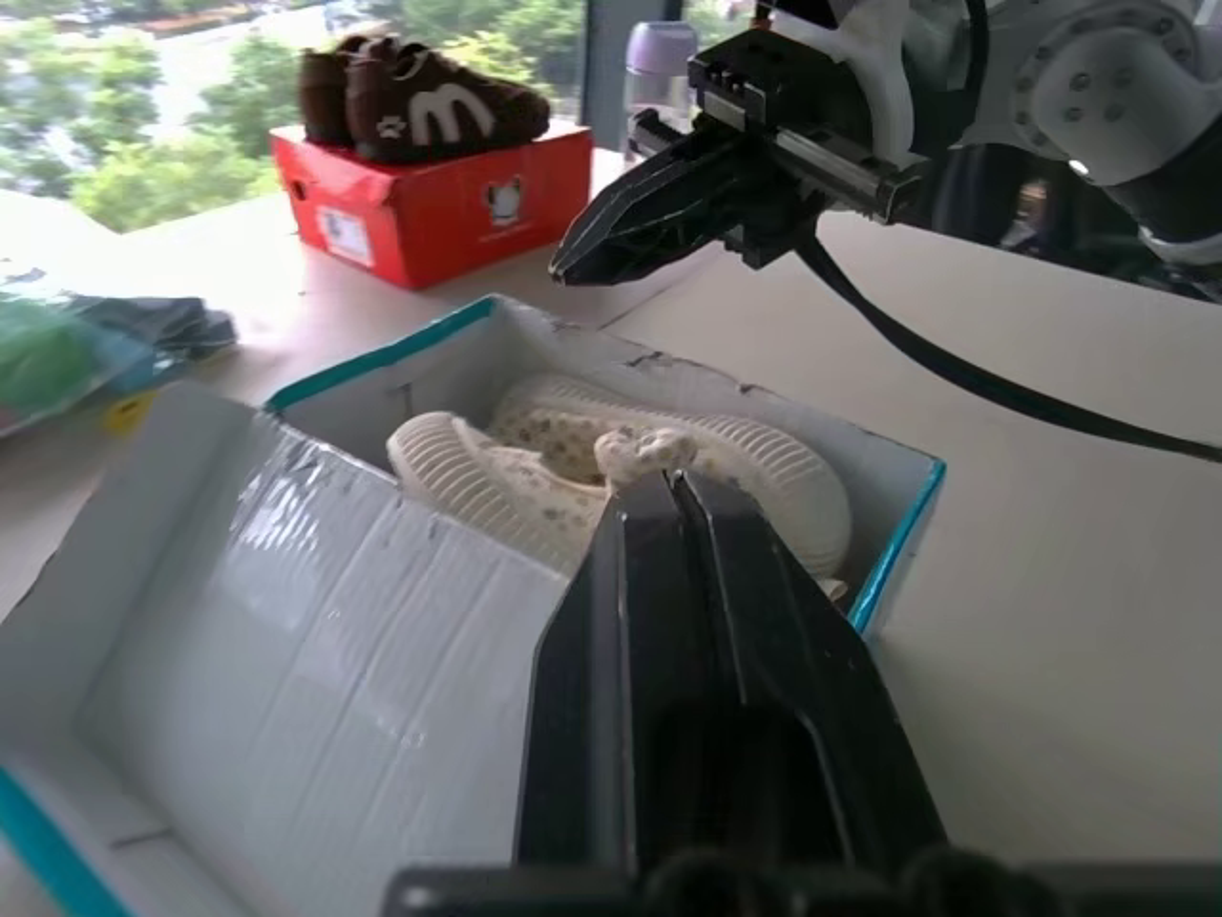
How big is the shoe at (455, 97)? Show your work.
Real size ≈ 13.3 cm
Endpoints: (348, 115), (523, 86)
Size in pixels = √((523 − 348)² + (115 − 86)²) = 177 px
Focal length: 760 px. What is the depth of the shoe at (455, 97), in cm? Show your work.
Depth = focal length × real size / size in pixels = 760 × 13.3 / 177 = 57.1 cm
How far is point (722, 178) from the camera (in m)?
0.226
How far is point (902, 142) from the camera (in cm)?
23.3
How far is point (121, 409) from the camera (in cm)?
42.0
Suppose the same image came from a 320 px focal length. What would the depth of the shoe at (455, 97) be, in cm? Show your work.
Depth = focal length × real size / size in pixels = 320 × 13.3 / 177 = 24.0 cm
